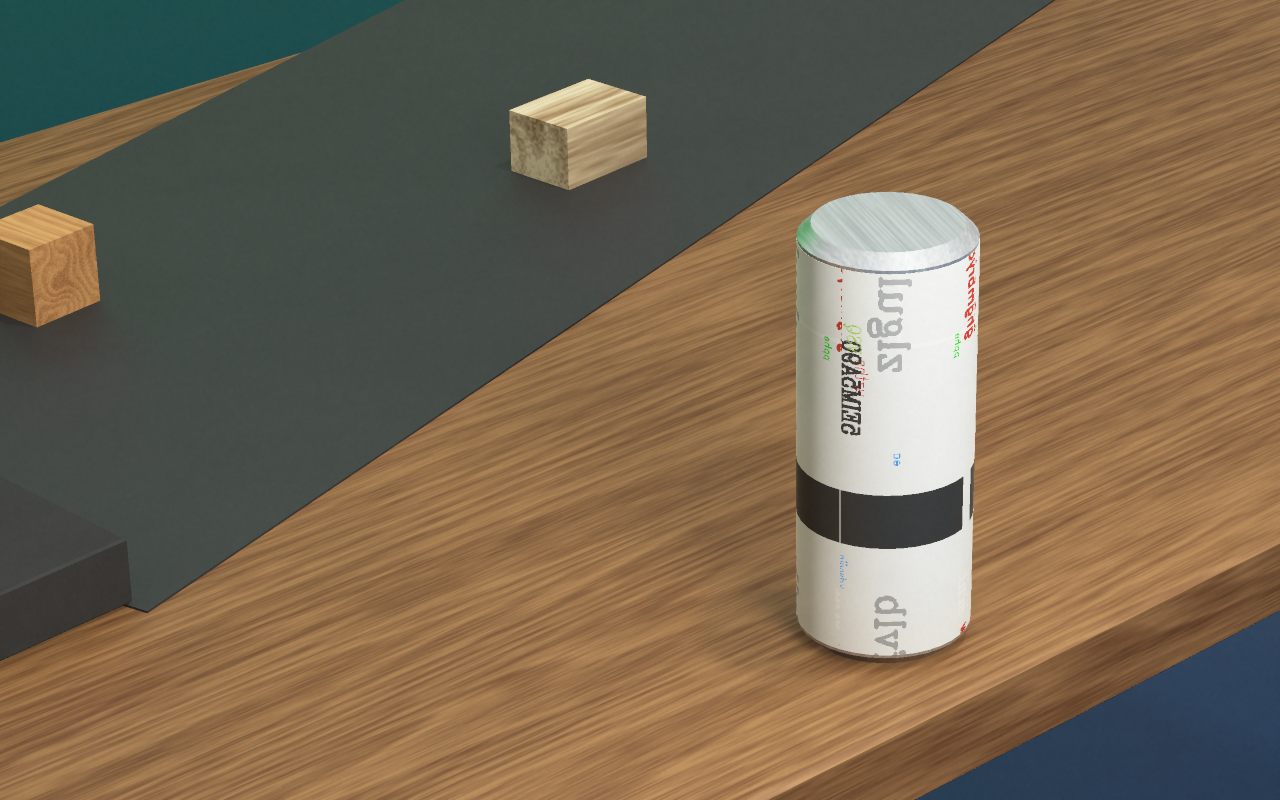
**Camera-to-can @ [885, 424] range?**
102.6 centimetres

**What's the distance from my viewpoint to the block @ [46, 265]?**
128.9 centimetres

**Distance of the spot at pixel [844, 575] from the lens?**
105.1 centimetres

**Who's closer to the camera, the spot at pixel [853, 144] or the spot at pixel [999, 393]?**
the spot at pixel [999, 393]

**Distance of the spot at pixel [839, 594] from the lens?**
105.5 centimetres

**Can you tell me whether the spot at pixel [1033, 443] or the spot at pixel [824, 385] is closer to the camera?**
the spot at pixel [824, 385]

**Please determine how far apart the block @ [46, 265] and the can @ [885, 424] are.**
39.3 centimetres

